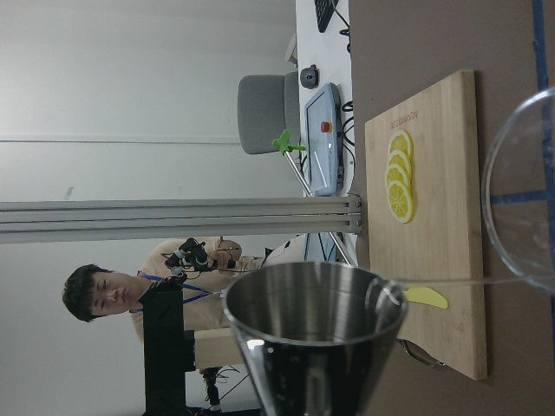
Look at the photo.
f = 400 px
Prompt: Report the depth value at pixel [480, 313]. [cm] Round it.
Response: The camera sees pixel [480, 313] at a depth of 42 cm.

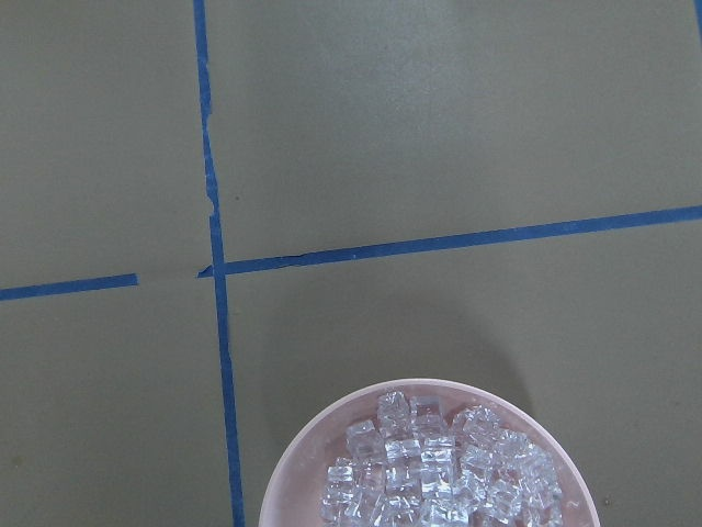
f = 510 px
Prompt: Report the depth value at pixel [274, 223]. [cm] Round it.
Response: The camera sees pixel [274, 223] at a depth of 42 cm.

